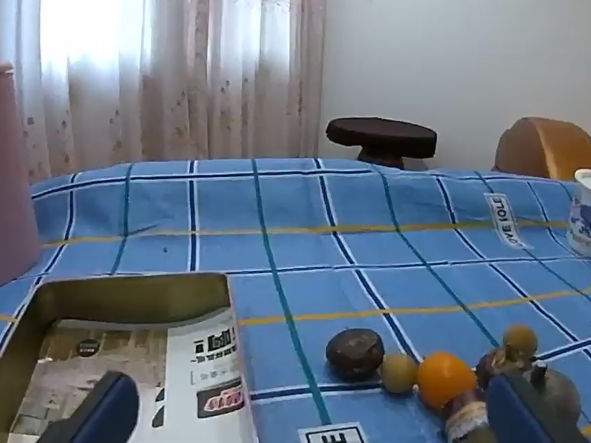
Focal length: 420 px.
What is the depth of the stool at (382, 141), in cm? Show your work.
Physical size: about 58.1 cm
Endpoints: (326, 132), (435, 150)
Size in pixels = sqrt((435 - 326)^2 + (150 - 132)^2) = 110 px
Depth = focal length * physical size / size in pixels = 420 * 58.1 / 110 = 221.8 cm
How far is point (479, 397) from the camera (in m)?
0.217
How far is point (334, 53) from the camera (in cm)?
245.0
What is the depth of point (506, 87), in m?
2.210
